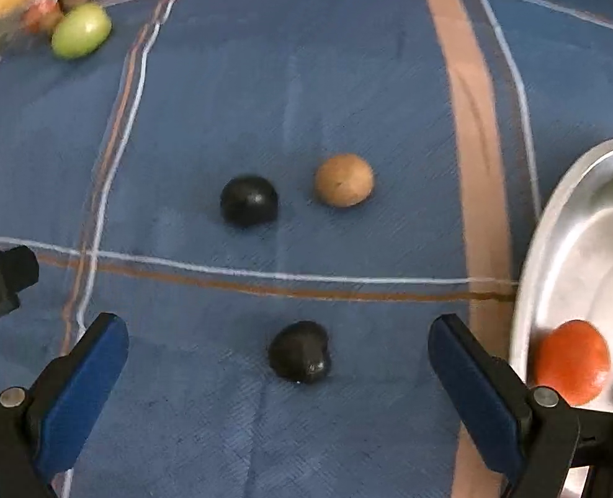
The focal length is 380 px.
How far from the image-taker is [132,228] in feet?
0.610

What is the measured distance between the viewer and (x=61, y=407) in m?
0.063

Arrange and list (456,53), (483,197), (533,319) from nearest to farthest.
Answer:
(533,319) → (483,197) → (456,53)

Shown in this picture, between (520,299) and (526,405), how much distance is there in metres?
0.074

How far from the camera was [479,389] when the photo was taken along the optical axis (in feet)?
0.267

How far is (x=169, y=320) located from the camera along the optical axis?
172 mm

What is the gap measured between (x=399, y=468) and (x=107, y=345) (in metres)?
0.131

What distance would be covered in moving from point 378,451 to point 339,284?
0.079 m

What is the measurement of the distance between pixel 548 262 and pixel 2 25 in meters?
0.435

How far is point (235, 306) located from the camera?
0.564ft

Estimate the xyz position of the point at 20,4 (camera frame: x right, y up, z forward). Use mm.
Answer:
(-232, 196, 196)

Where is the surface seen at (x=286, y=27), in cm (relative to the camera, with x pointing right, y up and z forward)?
(-1.1, 14.0, 21.2)

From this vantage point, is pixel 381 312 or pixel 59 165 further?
pixel 59 165

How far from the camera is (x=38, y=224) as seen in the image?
192 millimetres

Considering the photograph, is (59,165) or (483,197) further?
(59,165)

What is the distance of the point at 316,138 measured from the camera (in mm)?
190

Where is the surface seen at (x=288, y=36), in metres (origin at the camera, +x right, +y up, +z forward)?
(-0.009, 0.131, 0.209)

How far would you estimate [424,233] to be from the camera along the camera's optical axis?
0.173 m

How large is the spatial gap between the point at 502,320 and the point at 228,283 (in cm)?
13.0

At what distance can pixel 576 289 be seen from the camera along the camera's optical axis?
160 mm

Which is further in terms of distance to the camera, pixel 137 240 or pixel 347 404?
pixel 137 240

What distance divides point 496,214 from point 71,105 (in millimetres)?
274

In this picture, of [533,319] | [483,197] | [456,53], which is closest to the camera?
[533,319]
